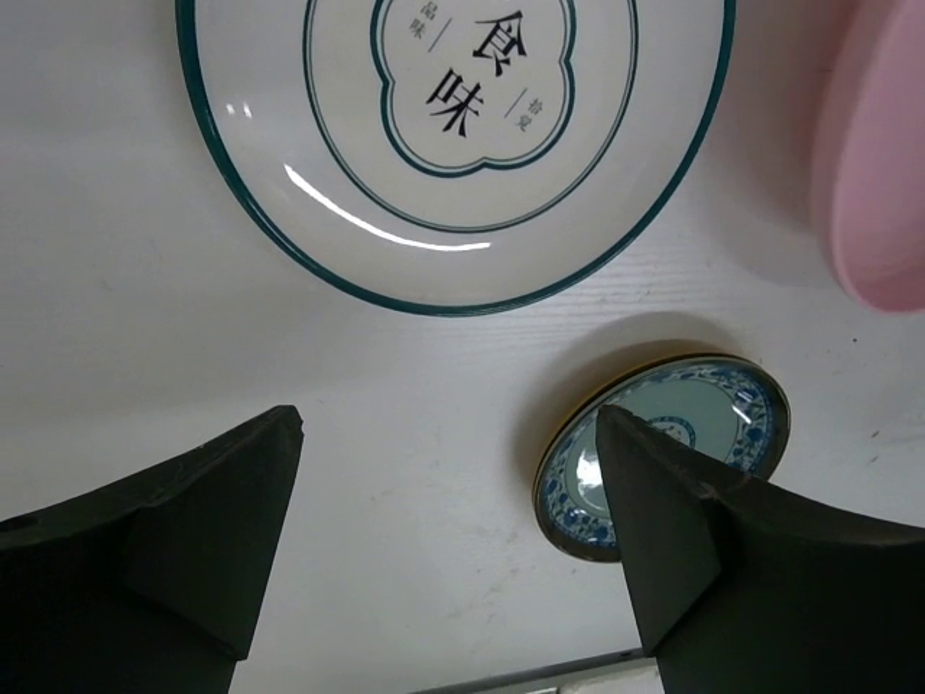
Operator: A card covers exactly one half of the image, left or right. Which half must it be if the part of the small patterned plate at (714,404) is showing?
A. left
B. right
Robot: A
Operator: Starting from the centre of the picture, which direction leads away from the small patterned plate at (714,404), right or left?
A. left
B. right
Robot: A
